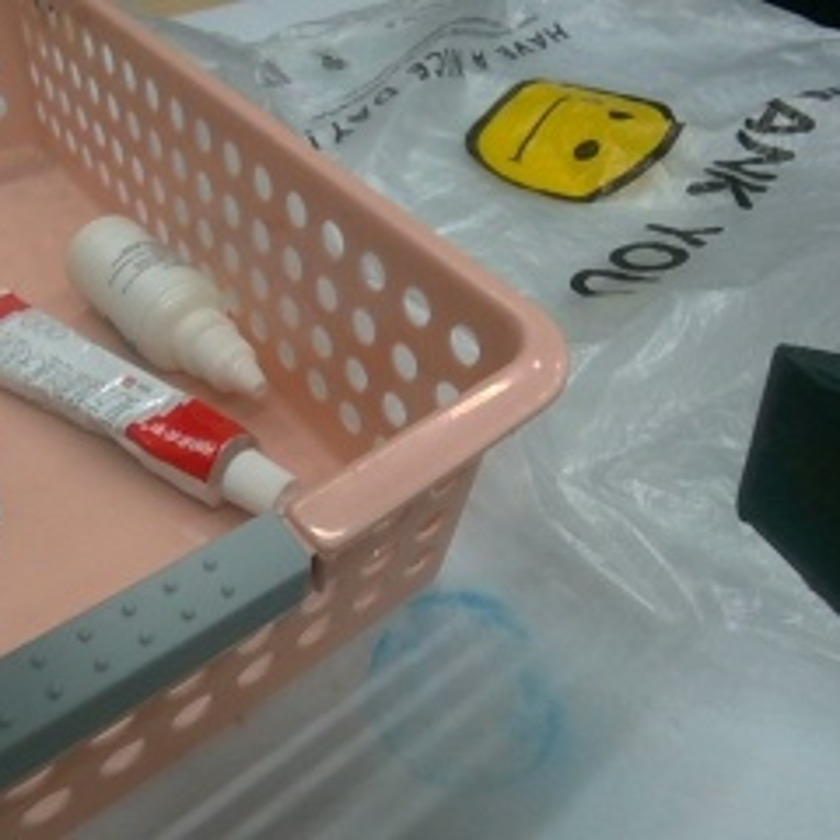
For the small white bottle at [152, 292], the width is 29 millimeters.
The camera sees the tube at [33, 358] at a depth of 226 millimeters.
